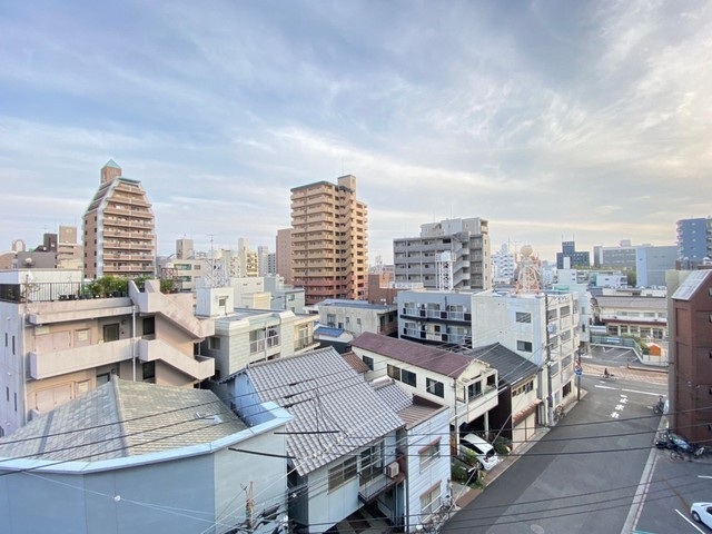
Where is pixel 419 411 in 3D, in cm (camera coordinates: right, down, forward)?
(280, 631, 1489)

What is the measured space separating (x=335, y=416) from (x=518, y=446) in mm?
15201

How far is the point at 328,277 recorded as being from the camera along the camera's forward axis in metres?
65.1

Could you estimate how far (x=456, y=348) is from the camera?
96.8 ft

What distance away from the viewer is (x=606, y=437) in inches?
864

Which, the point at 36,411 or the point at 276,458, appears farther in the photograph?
the point at 36,411

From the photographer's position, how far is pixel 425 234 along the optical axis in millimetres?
64188

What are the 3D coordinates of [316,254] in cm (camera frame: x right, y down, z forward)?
(-765, -248, 6588)

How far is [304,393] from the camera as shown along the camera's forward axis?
12289 mm

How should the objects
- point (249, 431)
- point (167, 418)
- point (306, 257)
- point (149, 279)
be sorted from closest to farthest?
point (249, 431)
point (167, 418)
point (149, 279)
point (306, 257)

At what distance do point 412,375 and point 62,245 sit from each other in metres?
84.3

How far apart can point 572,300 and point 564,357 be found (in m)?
4.64

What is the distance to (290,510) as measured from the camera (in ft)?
33.9

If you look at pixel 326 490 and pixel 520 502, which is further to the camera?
pixel 520 502

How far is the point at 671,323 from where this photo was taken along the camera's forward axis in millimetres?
23000

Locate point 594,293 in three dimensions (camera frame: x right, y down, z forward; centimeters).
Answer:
(4575, 501, 6519)

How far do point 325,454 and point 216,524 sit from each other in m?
3.49

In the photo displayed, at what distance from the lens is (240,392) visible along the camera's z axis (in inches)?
500

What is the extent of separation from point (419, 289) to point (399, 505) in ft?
78.5

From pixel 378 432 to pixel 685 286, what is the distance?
23336mm

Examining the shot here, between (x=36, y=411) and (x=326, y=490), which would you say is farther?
(x=36, y=411)

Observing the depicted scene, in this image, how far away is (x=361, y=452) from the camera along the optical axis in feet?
37.7

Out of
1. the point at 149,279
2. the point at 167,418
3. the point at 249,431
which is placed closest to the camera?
the point at 249,431
